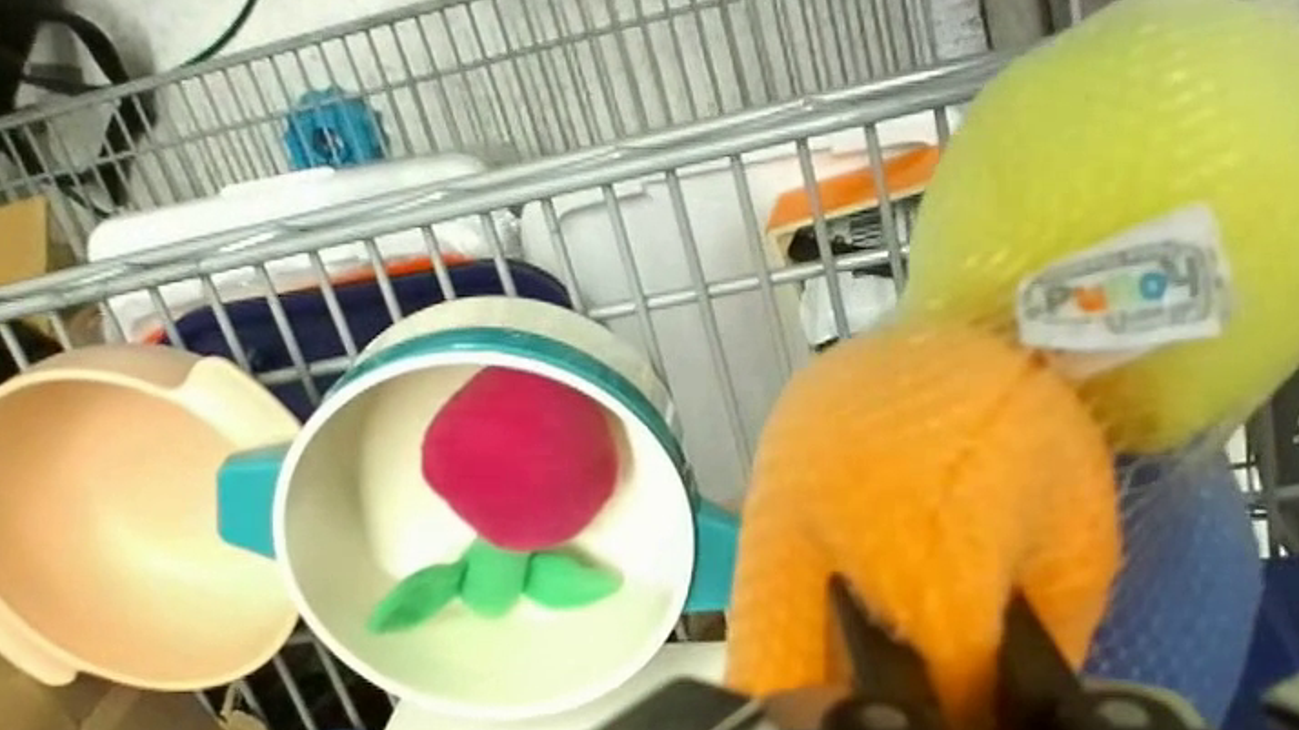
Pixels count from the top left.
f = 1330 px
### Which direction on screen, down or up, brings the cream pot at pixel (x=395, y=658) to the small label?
up

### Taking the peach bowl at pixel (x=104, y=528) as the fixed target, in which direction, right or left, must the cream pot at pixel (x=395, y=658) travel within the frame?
left

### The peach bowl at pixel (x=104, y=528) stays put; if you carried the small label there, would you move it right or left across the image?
left

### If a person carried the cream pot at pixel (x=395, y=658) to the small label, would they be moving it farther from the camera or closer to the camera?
closer

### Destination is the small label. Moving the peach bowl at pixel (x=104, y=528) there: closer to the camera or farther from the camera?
closer

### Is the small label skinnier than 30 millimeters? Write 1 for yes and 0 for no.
1

